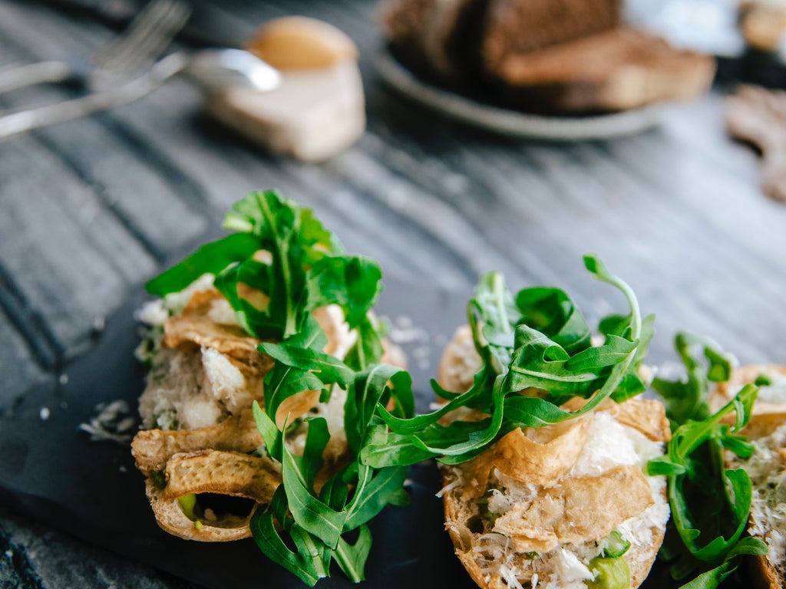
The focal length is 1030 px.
Planning a pinch grasp on the green arugula sprig @ (523, 363): how wide is it? In mm, please.
Answer:
about 47 mm
From the camera, how far is the green arugula sprig @ (523, 363)? In mm, please.
Answer:
about 302 mm
